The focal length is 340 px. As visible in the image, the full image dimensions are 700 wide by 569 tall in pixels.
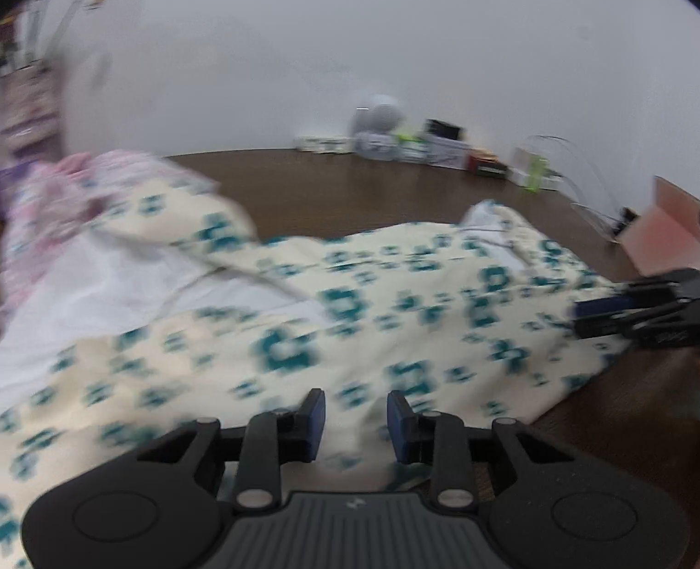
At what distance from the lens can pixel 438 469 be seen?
2.66 inches

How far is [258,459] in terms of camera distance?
2.83 inches

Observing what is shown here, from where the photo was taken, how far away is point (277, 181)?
0.444 m

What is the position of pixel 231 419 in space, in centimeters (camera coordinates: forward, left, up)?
(14.6, 5.7, -6.3)

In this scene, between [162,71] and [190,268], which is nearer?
[190,268]

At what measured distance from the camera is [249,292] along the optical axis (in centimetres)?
22.2

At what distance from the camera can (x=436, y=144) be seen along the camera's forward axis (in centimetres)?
64.0

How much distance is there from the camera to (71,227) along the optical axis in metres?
0.198

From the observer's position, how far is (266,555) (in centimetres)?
4.0

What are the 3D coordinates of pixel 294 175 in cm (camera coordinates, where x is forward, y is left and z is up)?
(47.3, 8.0, 15.8)

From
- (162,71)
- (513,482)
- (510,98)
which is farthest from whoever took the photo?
(510,98)

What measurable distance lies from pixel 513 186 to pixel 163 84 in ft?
2.398

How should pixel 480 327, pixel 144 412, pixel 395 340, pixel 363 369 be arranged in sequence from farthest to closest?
1. pixel 480 327
2. pixel 395 340
3. pixel 363 369
4. pixel 144 412

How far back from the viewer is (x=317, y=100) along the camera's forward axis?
58.5cm

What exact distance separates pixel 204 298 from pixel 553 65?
952 millimetres

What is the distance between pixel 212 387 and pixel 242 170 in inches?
15.64

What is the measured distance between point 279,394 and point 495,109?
32.04 inches

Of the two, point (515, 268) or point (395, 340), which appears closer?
point (395, 340)

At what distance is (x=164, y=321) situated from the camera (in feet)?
0.626

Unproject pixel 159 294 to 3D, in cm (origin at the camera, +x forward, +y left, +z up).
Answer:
(20.2, 12.7, -0.4)

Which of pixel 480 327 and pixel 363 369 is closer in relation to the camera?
pixel 363 369

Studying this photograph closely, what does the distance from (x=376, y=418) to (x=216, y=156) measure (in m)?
0.537

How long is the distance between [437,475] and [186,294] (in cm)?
19.9
